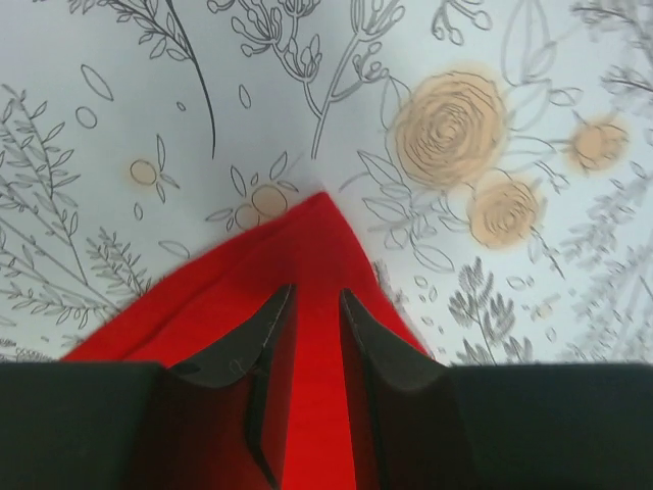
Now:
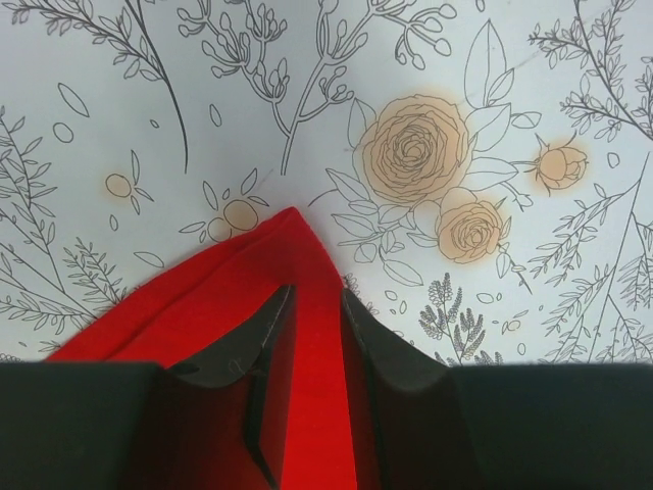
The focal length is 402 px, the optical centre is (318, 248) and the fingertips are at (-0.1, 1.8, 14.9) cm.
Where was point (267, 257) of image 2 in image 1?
[297, 245]
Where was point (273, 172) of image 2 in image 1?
[304, 155]
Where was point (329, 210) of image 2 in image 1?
[359, 195]
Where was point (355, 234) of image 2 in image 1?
[386, 219]
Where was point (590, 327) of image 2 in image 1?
[621, 311]
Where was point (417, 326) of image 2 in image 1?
[447, 312]
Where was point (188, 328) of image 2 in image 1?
[214, 319]
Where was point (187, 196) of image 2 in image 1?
[214, 182]
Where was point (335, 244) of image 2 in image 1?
[365, 230]
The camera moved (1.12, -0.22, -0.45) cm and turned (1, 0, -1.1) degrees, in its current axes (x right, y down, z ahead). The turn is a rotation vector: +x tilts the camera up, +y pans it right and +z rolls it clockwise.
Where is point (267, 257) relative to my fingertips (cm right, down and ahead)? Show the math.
In image 1: (297, 245)
Lens distortion: small
Corrected for the turn = (297, 245) rotated by (-1, 0, 1.1) degrees = (297, 252)
Shift in x = 297 - 267 = 30 px
Pixels from centre = 297 - 318 = -21 px
Depth = (focal length × move right - pixels from centre × move ahead) / shift = (402 × 1.12 - (-21) × (-0.45)) / 30 = (450.24 - 9.45) / 30 = 440.79 / 30 = 14.7 cm
Right of the camera = (x - centre x) × depth / focal length = (267 - 318) × 14.7 / 402 = -1.9 cm
Down from the camera = (y - centre y) × depth / focal length = (257 - 248) × 14.7 / 402 = 0.3 cm
Offset = (right, down, depth) - fingertips = (-1.9, 0.3, 14.7) - (-0.1, 1.8, 14.9) = (-1.8, -1.5, -0.2) cm
Would the fingertips close on that exact spot? maybe
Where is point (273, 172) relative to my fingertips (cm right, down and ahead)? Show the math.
In image 1: (304, 155)
Lens distortion: small
Corrected for the turn = (304, 155) rotated by (-1, 0, 1.1) degrees = (306, 162)
Shift in x = 306 - 273 = 33 px
Pixels from centre = 306 - 318 = -12 px
Depth = (focal length × move right - pixels from centre × move ahead) / shift = (402 × 1.12 - (-12) × (-0.45)) / 33 = (450.24 - 5.4) / 33 = 444.84 / 33 = 13.5 cm
Right of the camera = (x - centre x) × depth / focal length = (273 - 318) × 13.5 / 402 = -1.5 cm
Down from the camera = (y - centre y) × depth / focal length = (172 - 248) × 13.5 / 402 = -2.6 cm
Offset = (right, down, depth) - fingertips = (-1.5, -2.6, 13.5) - (-0.1, 1.8, 14.9) = (-1.4, -4.4, -1.4) cm
Would the fingertips close on that exact spot? no
